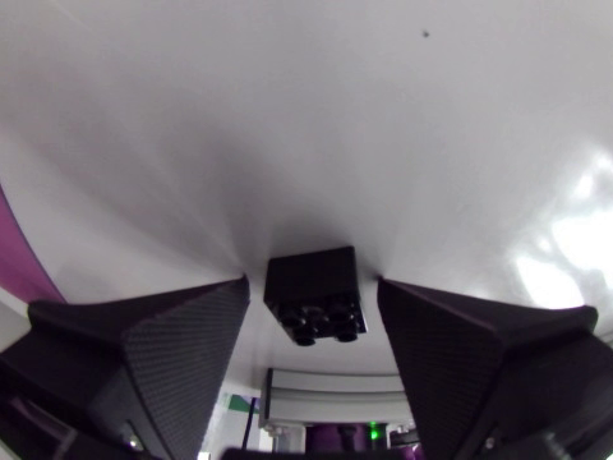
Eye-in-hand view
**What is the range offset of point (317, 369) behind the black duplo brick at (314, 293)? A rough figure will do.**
About 10 centimetres.

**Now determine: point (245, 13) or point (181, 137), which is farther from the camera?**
Point (181, 137).

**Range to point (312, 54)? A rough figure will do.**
About 6 centimetres.

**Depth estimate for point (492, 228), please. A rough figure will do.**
About 10 centimetres.

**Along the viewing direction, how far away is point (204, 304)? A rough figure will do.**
About 7 centimetres.

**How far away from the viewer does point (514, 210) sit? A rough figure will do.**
About 9 centimetres.

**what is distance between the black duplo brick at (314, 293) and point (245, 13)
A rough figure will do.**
About 8 centimetres.

